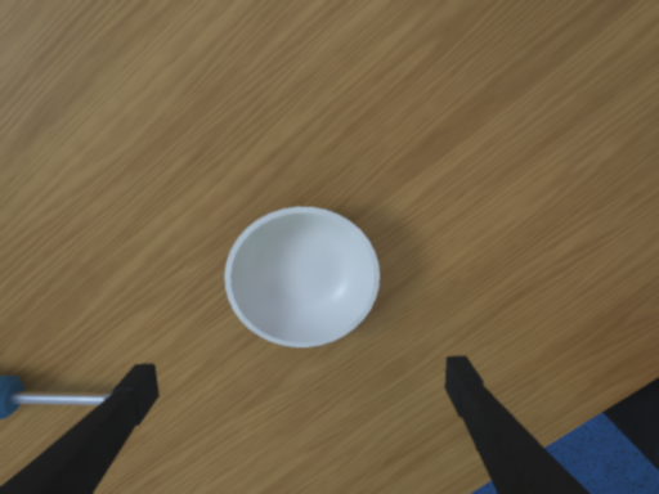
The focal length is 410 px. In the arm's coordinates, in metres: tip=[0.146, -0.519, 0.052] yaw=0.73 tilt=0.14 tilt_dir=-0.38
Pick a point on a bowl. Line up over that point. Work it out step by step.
Bowl: pixel (301, 277)
Where the gripper would land: (300, 256)
Offset right in the image ≈ 0.000 m
Offset up in the image ≈ -0.013 m
Image right, in the arm's axes = (cos(yaw), sin(yaw)) = (cos(0.73), sin(0.73)) = (0.745, 0.667)
Image up, in the arm's axes = (-sin(yaw), cos(yaw)) = (-0.667, 0.745)
Move = offset right * image right + offset up * image up = 0.000 * (0.745, 0.667) + (-0.013) * (-0.667, 0.745) = (0.009, -0.010) m
Target = tip + move = (0.146, -0.519) + (0.009, -0.010) = (0.155, -0.529) m
Distance to move = sqrt(0.009^2 + (-0.010)^2) = 0.013 m
Already lined up (within 0.02 m)? 0.013 < 0.02, so yes
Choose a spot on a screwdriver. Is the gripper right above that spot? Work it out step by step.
Screwdriver: pixel (17, 396)
Where the gripper would land: (300, 256)
Offset right in the image ≈ -0.168 m
Offset up in the image ≈ -0.075 m
Image right, in the arm's axes = (cos(yaw), sin(yaw)) = (cos(0.73), sin(0.73)) = (0.745, 0.667)
Image up, in the arm's axes = (-sin(yaw), cos(yaw)) = (-0.667, 0.745)
Move = offset right * image right + offset up * image up = -0.168 * (0.745, 0.667) + (-0.075) * (-0.667, 0.745) = (-0.075, -0.168) m
Target = tip + move = (0.146, -0.519) + (-0.075, -0.168) = (0.071, -0.687) m
Distance to move = sqrt((-0.075)^2 + (-0.168)^2) = 0.184 m
Lined up (within 0.02 m)? 0.184 >= 0.02, so no
